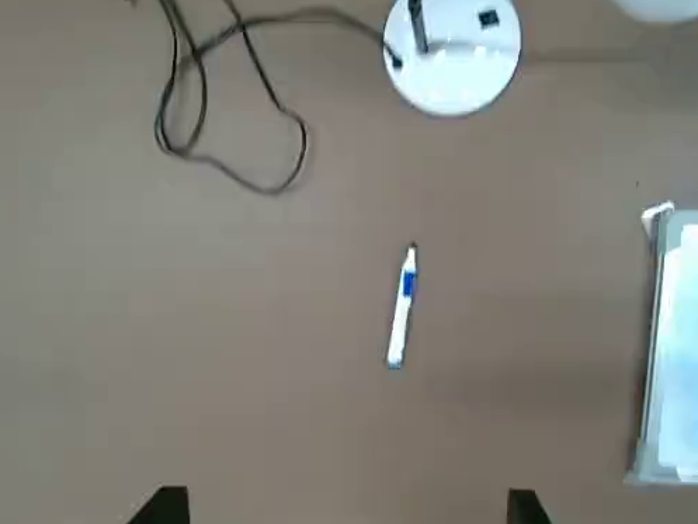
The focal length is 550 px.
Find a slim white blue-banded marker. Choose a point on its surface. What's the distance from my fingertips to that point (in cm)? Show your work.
Where the fingertips would meet: pixel (351, 497), depth ~ 15.6 cm
Slim white blue-banded marker: pixel (410, 270), depth ~ 57.8 cm
Ahead = object depth - fingertip depth = 57.8 - 15.6 = 42.2 cm
Right of the fingertips ~ 4.1 cm
Down from the fingertips ~ -10.4 cm
Distance = sqrt(ahead**2 + right**2 + down**2) = sqrt(42.2**2 + 4.1**2 + (-10.4)**2) = 43.7 cm
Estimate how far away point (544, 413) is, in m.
0.601
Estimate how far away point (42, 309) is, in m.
0.608
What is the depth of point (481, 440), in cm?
60.7
